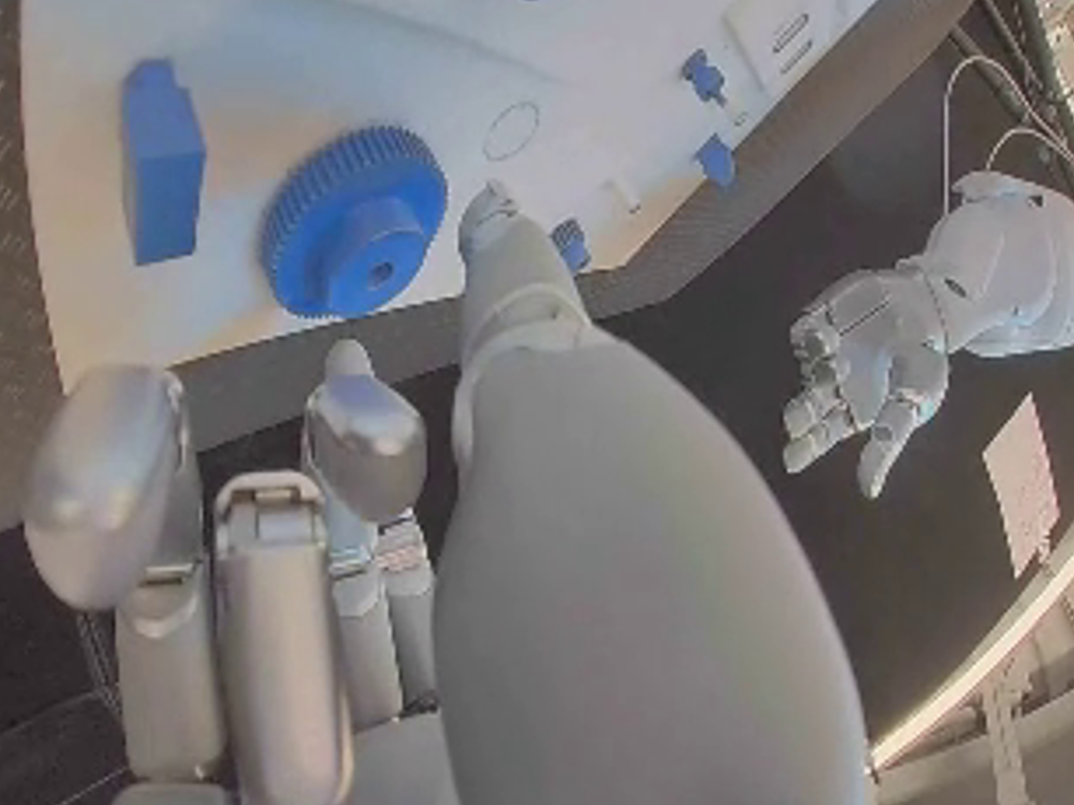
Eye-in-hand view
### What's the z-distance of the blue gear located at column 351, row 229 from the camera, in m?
0.120 m

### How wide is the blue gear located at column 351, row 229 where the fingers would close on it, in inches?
2.2 in

